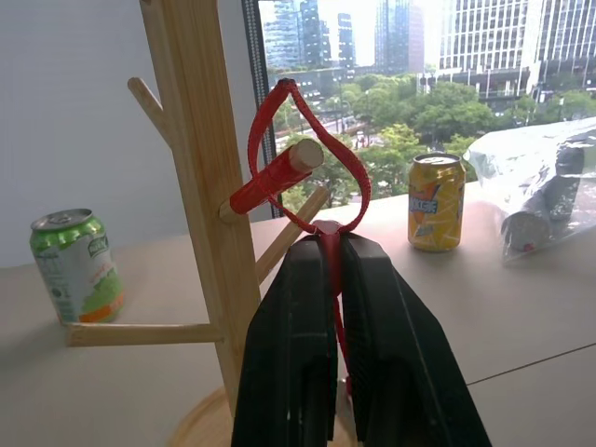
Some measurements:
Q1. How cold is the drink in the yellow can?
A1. I can't tell the drink's temperature from the photo.

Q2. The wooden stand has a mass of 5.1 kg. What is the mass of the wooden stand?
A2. The wooden stand has a mass of 5.1 kg.

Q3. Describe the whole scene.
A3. A wooden stand with pegs is on a pale surface by a window, with a red strap looped near one peg and dark gripper fingers in front. A green and white can is on the left, and a yellow can and a clear plastic bag are on the right. Trees and tall buildings can be seen outside.

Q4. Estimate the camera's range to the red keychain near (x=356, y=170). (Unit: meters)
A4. 0.108 m

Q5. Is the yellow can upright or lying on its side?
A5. Upright.

